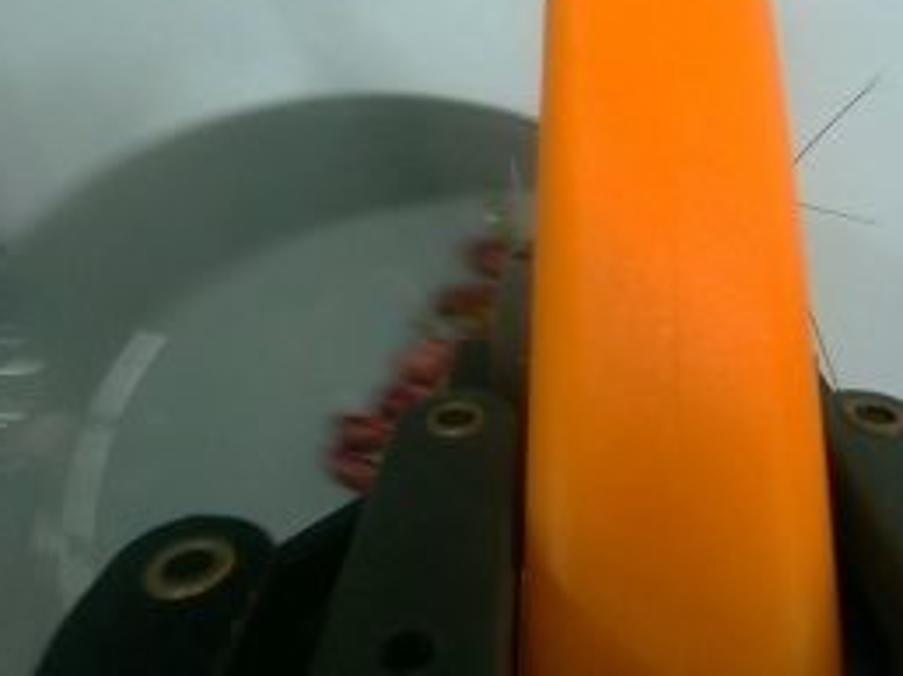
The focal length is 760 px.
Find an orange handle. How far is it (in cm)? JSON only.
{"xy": [680, 583], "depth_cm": 6.2}
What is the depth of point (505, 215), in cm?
20.6
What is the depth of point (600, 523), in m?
0.065
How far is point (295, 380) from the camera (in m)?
0.191
